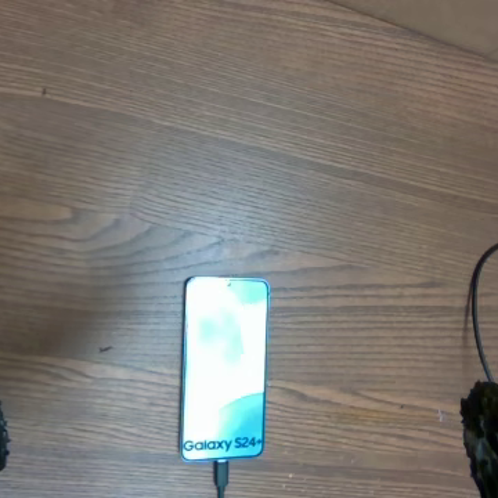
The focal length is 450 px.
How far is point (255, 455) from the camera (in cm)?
39.5
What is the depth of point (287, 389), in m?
0.414
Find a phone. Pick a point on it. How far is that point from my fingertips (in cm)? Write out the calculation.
Where the fingertips would meet: pixel (215, 408), depth ~ 9.5 cm
Phone: pixel (226, 302), depth ~ 39.2 cm
Forward = object depth - fingertip depth = 39.2 - 9.5 = 29.7 cm
Right of the fingertips ~ 0.7 cm
Down from the fingertips ~ 1.2 cm
Total distance = sqrt(forward**2 + right**2 + down**2) = sqrt(29.7**2 + 0.7**2 + 1.2**2) = 29.7 cm
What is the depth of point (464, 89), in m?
0.482
